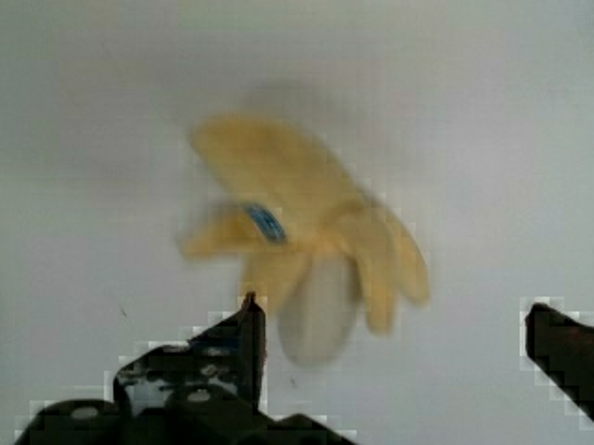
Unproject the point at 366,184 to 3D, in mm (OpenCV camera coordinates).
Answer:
(33, -18, 269)

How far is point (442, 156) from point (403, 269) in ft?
0.184

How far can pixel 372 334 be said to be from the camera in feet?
0.850

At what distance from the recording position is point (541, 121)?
26.9 cm

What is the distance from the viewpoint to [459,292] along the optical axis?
25.9 centimetres

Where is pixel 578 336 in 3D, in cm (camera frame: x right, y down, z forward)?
(7.1, 2.9, 14.8)

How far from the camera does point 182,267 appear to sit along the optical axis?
0.261m

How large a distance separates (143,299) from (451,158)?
0.511 feet

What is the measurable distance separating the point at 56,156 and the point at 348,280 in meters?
0.146

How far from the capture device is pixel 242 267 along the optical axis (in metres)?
0.263

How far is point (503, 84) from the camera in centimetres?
27.1

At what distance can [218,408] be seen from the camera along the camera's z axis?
9.7cm

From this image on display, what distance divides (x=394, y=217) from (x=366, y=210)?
0.044ft

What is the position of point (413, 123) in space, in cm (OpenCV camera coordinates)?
(5.5, -4.7, 27.0)

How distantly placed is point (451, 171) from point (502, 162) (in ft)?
0.076

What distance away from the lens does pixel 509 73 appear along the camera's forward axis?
0.271m

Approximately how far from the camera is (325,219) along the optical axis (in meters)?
0.262

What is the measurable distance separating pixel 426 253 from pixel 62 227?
16.7 cm
